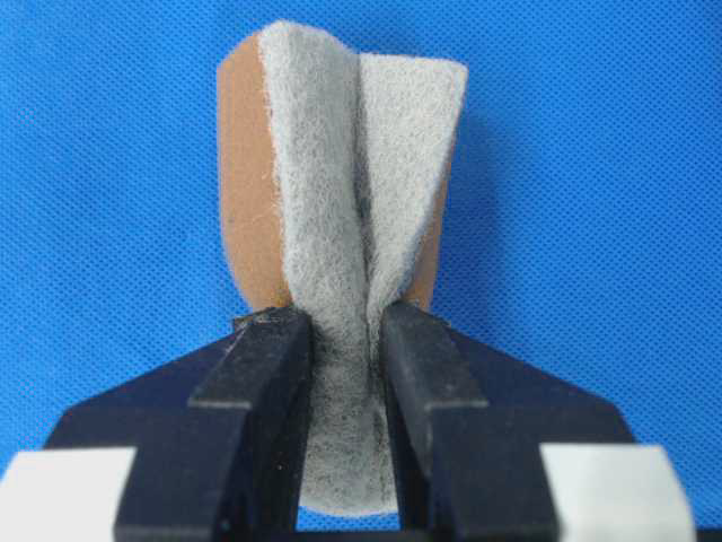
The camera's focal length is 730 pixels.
(1) Which is more close to camera, the spot at x=340, y=203 or the spot at x=706, y=388?
Solution: spot at x=340, y=203
(2) What depth would a depth sensor at the camera report for the spot at x=643, y=306, in cm? A rough figure will do. Digits only.
Solution: 18
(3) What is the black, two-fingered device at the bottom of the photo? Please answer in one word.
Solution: Gripper
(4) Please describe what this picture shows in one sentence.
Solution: The picture shows a dark two-fingered gripper pinching a folded, soft-looking object with a fuzzy grey side and a brown side above a blue textured surface.
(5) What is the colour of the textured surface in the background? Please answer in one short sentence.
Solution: The surface is blue.
